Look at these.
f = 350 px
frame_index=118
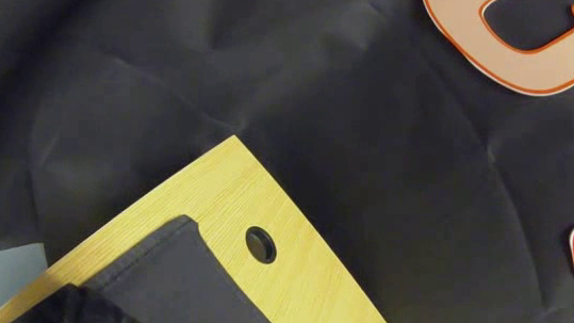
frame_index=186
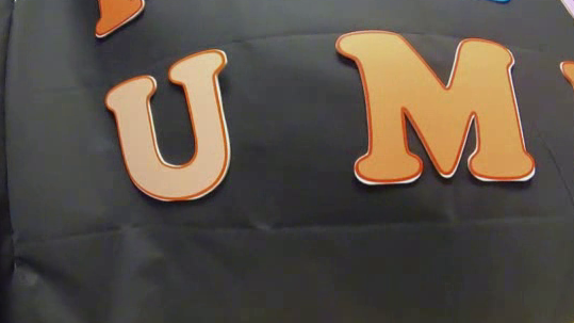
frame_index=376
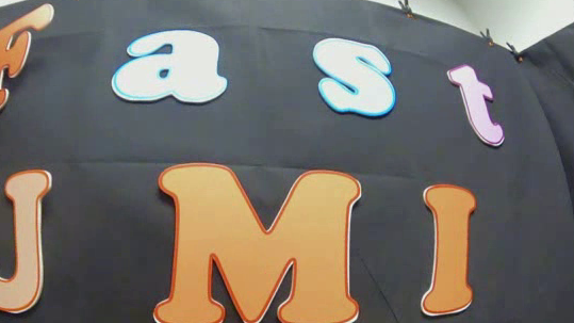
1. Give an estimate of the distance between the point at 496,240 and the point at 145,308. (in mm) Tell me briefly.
Somewhere around 566mm.
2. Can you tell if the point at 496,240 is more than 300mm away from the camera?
yes
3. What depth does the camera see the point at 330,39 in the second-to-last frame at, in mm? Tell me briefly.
539mm.
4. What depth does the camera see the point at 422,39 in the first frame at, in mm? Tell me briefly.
Estimated at 435mm.
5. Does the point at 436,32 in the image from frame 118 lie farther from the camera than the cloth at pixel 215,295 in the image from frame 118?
yes
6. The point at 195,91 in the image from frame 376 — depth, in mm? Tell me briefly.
522mm.
